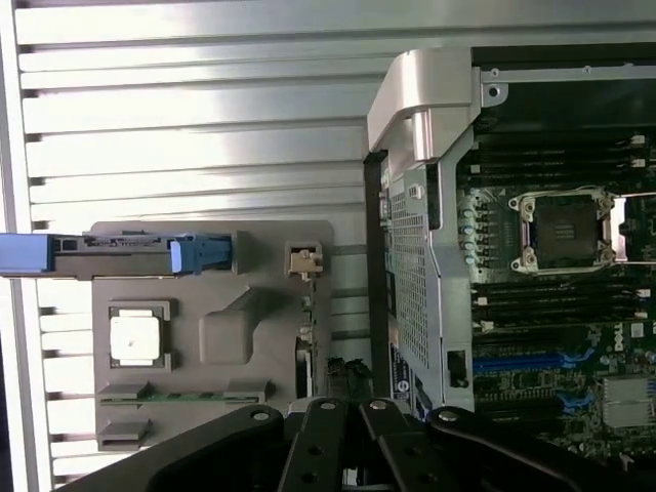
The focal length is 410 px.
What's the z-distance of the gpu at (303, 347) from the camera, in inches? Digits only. 12.2
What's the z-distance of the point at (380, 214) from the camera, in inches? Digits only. 13.8
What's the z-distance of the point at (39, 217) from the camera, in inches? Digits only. 14.6
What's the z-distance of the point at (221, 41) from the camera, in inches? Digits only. 14.5
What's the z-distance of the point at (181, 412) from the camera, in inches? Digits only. 14.6
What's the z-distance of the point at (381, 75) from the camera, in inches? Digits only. 14.6
